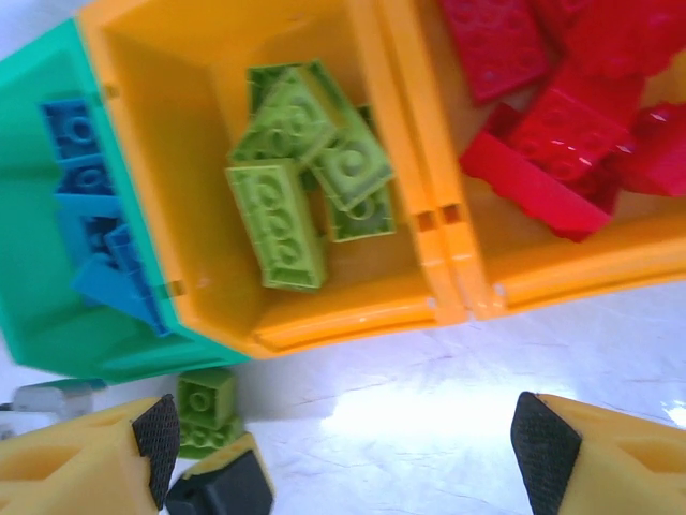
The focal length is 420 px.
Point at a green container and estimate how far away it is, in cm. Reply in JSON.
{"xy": [58, 335], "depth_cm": 25.6}
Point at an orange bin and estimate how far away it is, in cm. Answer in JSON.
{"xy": [173, 59], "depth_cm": 21.0}
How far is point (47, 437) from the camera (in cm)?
7.1
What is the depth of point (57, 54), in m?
0.185
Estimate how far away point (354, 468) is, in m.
0.275
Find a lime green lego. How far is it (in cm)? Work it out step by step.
Location: (268, 190)
Endpoints: (259, 161), (299, 289)
Apparent span = sqrt((299 - 259)**2 + (289 - 161)**2) = 134 px
Physical span ~ 6.5 cm
Distance from the camera = focal length * physical span / apparent span = 420 * 6.5 / 134 = 20.4 cm
